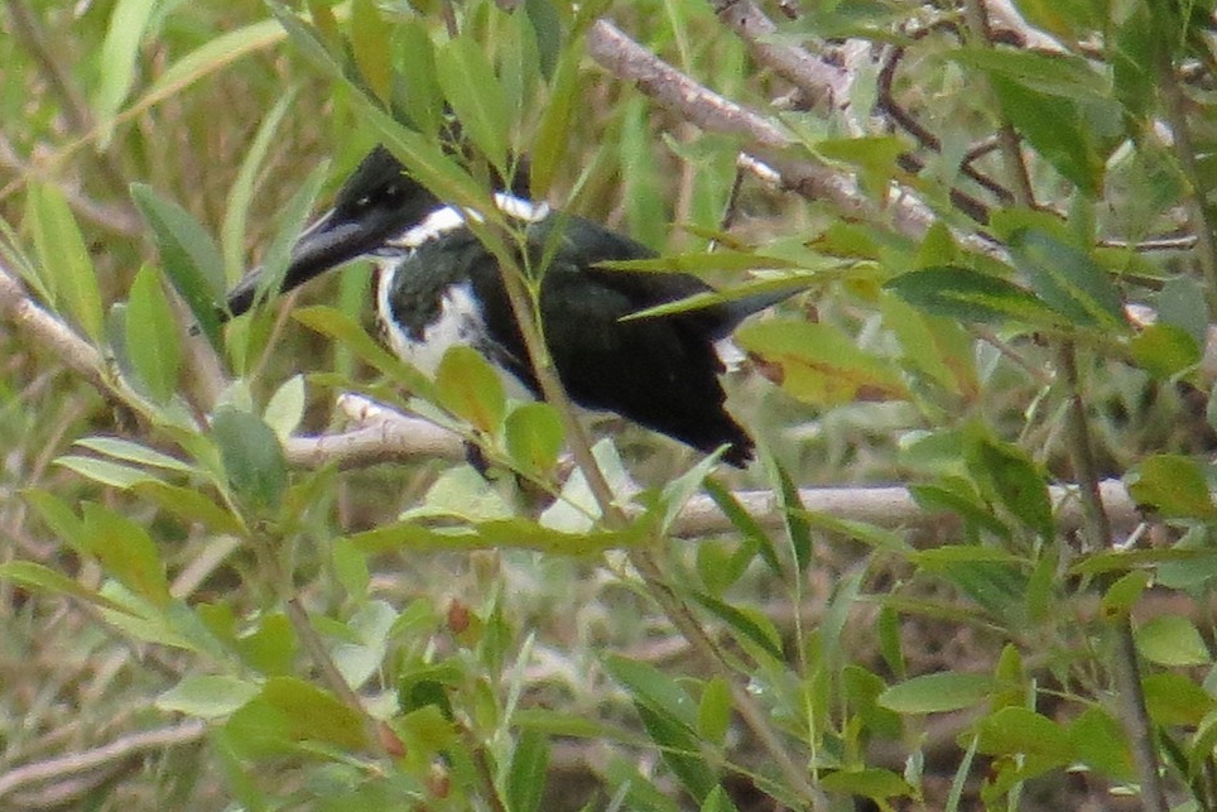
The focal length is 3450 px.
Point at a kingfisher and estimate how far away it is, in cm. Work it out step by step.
Location: (568, 301)
Edges: (314, 224), (750, 441)
Span in the image = sqrt((750 - 314)^2 + (441 - 224)^2) = 487 px
True span ≈ 20.0 cm
Distance = focal length * true span / span in the image = 3450 * 20.0 / 487 = 141.7 cm
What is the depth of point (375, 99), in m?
0.80
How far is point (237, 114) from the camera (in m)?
1.42
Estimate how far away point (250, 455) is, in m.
0.79
